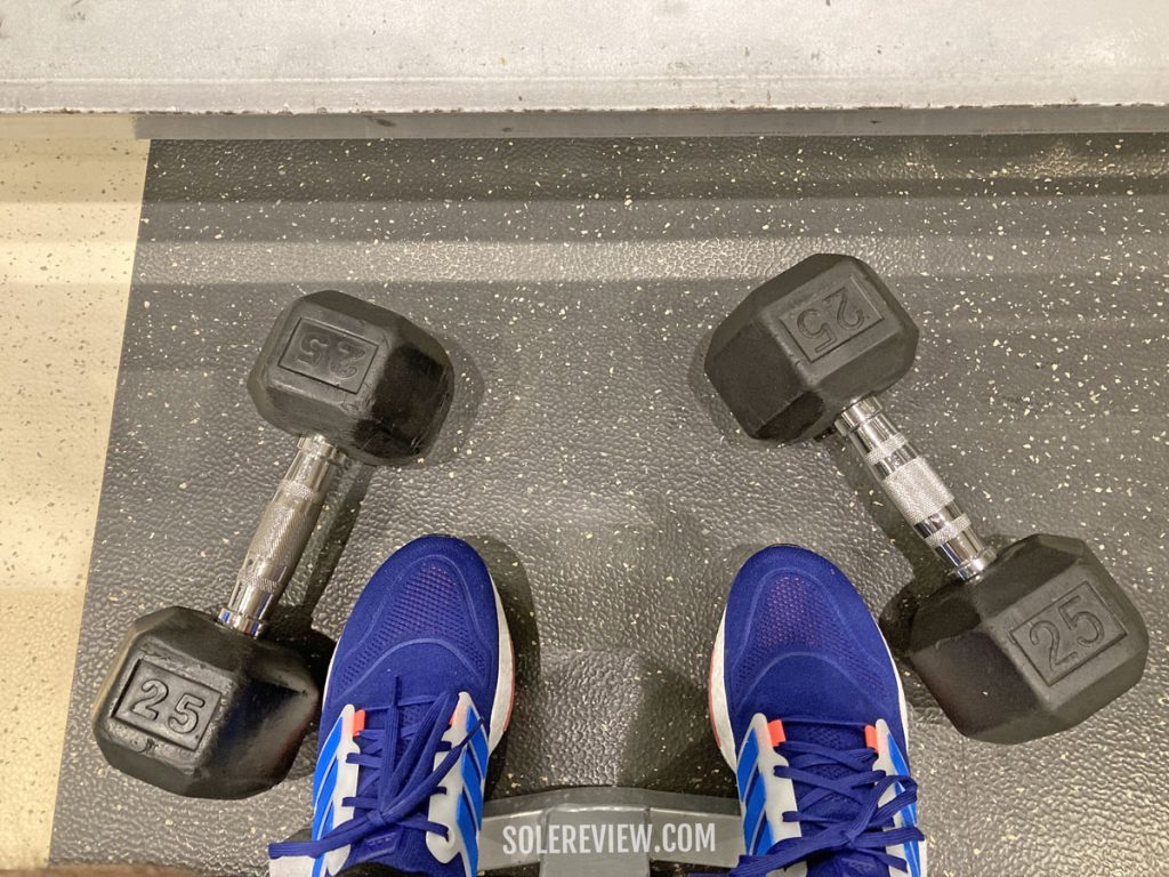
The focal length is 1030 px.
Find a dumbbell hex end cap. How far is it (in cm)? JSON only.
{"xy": [1029, 641], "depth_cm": 52.1}
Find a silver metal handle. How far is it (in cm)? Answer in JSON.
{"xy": [282, 536], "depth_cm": 55.0}
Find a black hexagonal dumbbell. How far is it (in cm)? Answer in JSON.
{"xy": [227, 664], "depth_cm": 53.2}
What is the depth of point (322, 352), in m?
0.54
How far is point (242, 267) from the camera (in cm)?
65.3
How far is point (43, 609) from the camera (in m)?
0.62
